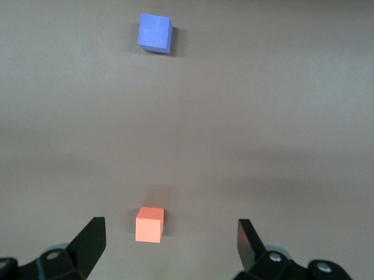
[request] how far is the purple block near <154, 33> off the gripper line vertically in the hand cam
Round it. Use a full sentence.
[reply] The up/down offset of the purple block near <154, 33> from the tool axis, in the tool frame, is 10 inches up.
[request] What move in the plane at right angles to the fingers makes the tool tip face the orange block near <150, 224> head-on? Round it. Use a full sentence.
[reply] Aiming the tool tip at the orange block near <150, 224> without moving forward requires 3 inches to the left and 7 inches down.
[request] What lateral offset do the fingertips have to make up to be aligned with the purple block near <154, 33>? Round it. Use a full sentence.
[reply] The side offset from the fingertips to the purple block near <154, 33> works out to 2 inches to the left.
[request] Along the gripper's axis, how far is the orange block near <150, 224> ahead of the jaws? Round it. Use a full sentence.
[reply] The gripper's remaining advance to be level with the orange block near <150, 224> is 14 inches.
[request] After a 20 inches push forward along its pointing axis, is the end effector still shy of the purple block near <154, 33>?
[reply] nope
